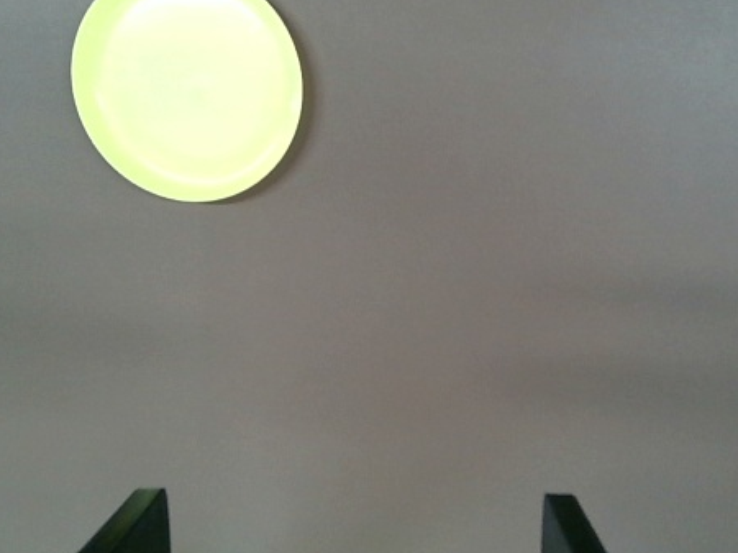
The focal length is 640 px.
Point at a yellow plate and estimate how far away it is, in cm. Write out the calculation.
Position in the image: (187, 69)
Edge pixels: (107, 160), (265, 2)
Size in the image = √((265 − 107)² + (160 − 2)²) = 223 px
Physical size ≈ 18.3 cm
Depth = focal length × physical size / size in the image = 640 × 18.3 / 223 = 52.5 cm
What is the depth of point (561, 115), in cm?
52.0
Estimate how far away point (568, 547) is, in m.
0.123
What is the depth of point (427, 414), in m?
0.593
